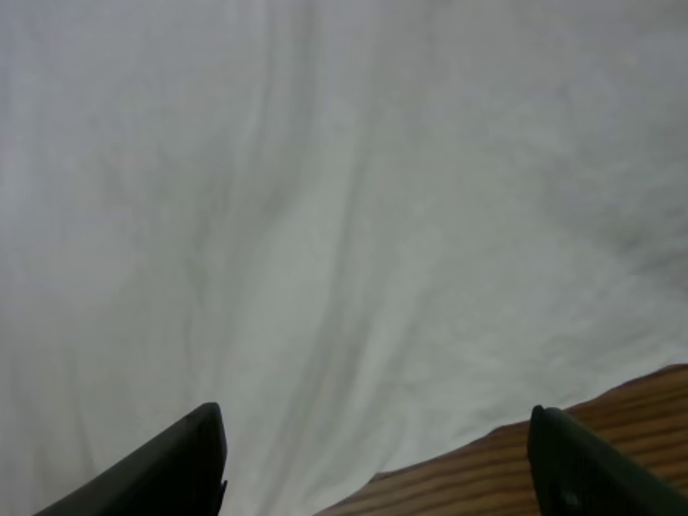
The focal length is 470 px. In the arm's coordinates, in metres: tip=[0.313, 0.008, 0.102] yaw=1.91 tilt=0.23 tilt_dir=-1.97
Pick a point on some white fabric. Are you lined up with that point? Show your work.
White fabric: pixel (373, 220)
Where the gripper would land: (432, 266)
Error right in the image ≈ -0.026 m
Error up in the image ≈ 0.020 m
Image right, in the arm's axes = (cos(yaw), sin(yaw)) = (cos(1.91), sin(1.91)) = (-0.333, 0.943)
Image up, in the arm's axes = (-sin(yaw), cos(yaw)) = (-0.943, -0.333)
Move = error right × image right + error up × image up = -0.026 × (-0.333, 0.943) + 0.020 × (-0.943, -0.333) = (-0.010, -0.031) m
Goal = tip + move = (0.313, 0.008) + (-0.010, -0.031) = (0.303, -0.023) m
Length of the move = √((-0.010)² + (-0.031)²) = 0.033 m
Lined up (within 0.02 m)? 0.033 ≥ 0.02, so no
